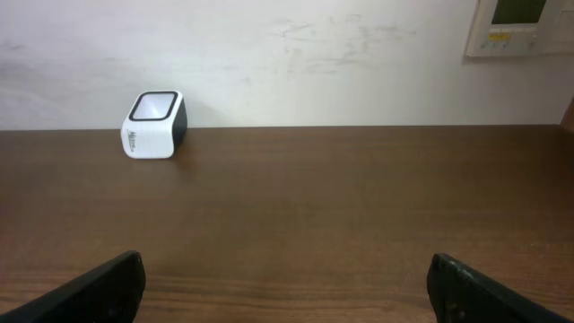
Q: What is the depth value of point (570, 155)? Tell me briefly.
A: Along the camera's viewing axis, point (570, 155) is 50.1 cm out.
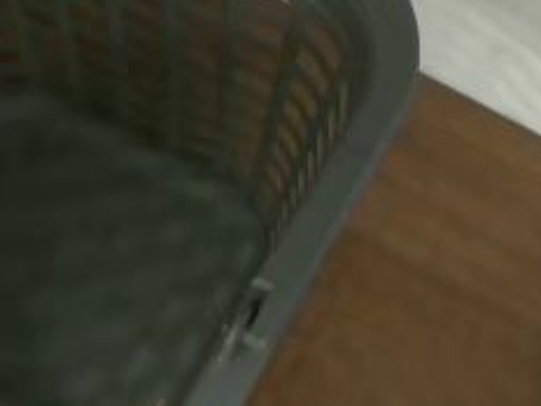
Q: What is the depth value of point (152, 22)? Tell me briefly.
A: Along the camera's viewing axis, point (152, 22) is 42.8 cm out.
